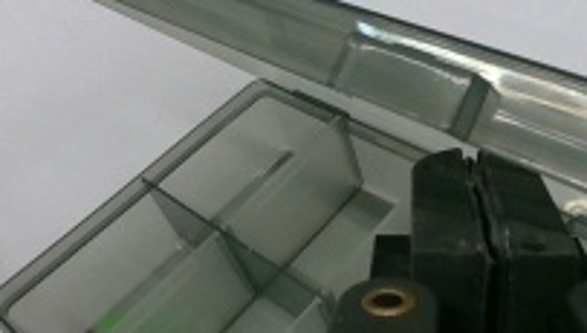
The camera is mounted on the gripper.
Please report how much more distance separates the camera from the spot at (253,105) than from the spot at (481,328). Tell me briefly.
20.3 centimetres.
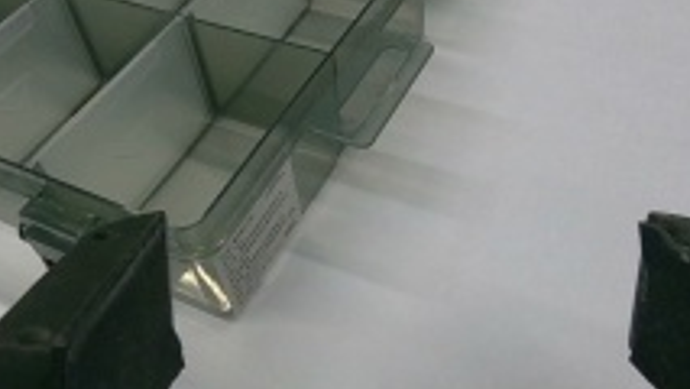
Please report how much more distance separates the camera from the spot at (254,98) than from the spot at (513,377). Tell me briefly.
4.6 centimetres.
